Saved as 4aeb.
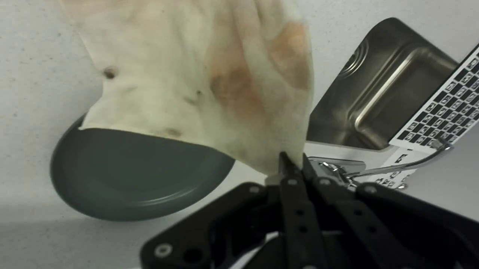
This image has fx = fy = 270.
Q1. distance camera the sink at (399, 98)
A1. 536 millimetres.

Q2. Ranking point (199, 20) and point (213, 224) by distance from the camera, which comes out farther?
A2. Point (199, 20).

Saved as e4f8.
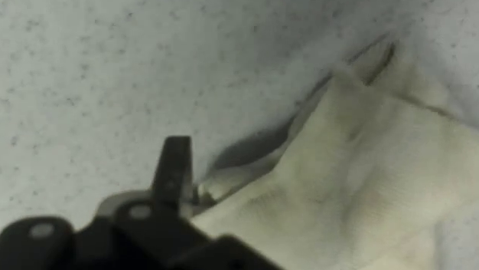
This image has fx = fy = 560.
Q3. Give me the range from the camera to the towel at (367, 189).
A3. 237 millimetres.

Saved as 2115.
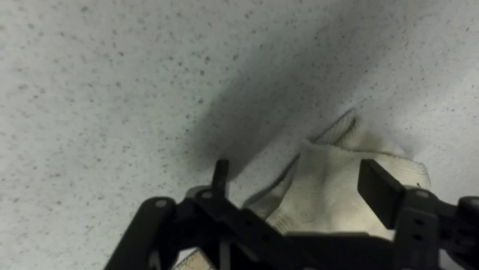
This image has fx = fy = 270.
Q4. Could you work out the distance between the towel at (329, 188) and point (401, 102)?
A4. 77 millimetres.

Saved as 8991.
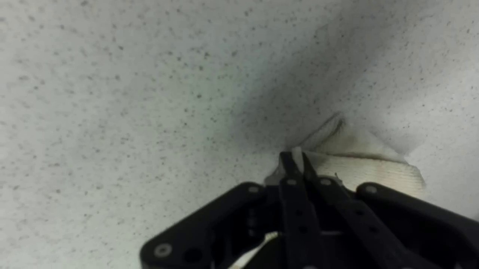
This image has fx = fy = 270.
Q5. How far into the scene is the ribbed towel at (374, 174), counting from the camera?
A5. 190 millimetres.

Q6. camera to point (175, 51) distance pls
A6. 121 millimetres.

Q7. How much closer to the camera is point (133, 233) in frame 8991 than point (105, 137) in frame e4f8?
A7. 36 millimetres.

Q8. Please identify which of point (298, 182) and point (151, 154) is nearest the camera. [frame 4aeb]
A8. Point (298, 182).

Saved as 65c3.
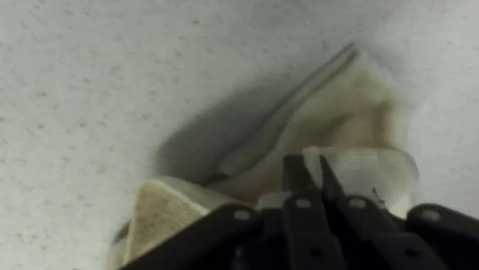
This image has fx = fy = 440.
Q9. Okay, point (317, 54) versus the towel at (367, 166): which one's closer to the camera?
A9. The towel at (367, 166).

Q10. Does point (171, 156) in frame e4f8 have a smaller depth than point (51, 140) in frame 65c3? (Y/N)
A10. Y.

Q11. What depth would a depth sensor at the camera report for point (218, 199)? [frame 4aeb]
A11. 114 millimetres.

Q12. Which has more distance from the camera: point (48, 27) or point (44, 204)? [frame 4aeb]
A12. Point (44, 204).

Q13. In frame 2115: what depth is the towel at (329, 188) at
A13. 187 millimetres.

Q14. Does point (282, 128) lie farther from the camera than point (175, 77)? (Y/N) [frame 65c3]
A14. Y.

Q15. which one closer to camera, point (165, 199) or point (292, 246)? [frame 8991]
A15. Point (292, 246).

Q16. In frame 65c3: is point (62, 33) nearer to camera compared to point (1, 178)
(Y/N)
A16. Y.

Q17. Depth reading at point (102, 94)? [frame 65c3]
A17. 206 millimetres.

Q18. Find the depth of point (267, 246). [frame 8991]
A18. 91 millimetres.

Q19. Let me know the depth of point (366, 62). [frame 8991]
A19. 162 millimetres.

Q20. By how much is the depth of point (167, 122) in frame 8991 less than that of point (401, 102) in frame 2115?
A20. 51 millimetres.

